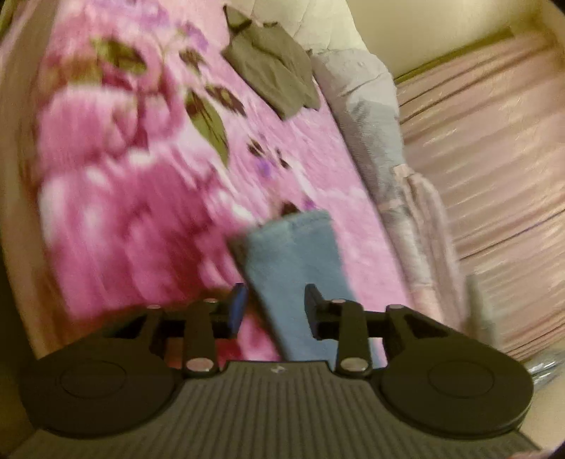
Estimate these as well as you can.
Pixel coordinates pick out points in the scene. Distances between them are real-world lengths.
point (469, 250) to point (445, 343) straight line	1965 mm.
distance camera to point (70, 152)	107 mm.
viewer distance to point (248, 341)	167 mm.
nearer of point (412, 423) and point (294, 142)	Point (412, 423).
point (248, 341) → point (70, 152) length	162 mm.
sensor-to-point (469, 250) distance	1517 mm.
